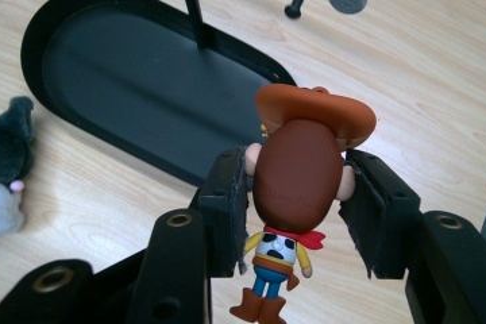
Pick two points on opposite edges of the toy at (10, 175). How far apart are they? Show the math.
True span ~ 12.1 cm
Opposite edges: (10, 101), (10, 231)
Apparent span = 231 - 101 = 130 px
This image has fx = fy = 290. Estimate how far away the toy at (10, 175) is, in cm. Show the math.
Depth = focal length * true span / apparent span = 290 * 12.1 / 130 = 27.0 cm
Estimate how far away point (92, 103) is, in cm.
31.1
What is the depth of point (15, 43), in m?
0.316
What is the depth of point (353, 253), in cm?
31.1
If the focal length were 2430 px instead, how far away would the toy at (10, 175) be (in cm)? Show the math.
Depth = focal length * true span / apparent span = 2430 * 12.1 / 130 = 226.2 cm
